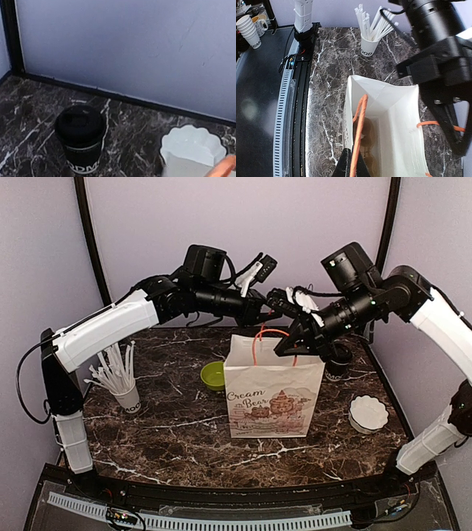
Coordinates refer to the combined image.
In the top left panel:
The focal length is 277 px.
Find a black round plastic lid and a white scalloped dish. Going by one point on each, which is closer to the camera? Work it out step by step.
Black round plastic lid: pixel (78, 121), depth: about 44.7 cm
White scalloped dish: pixel (193, 146), depth: about 55.7 cm
Depths: 44.7 < 55.7
Answer: black round plastic lid
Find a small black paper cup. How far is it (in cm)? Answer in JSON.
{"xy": [81, 150], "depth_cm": 43.9}
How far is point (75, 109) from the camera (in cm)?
46.3
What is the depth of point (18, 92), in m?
0.646
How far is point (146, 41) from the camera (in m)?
0.636
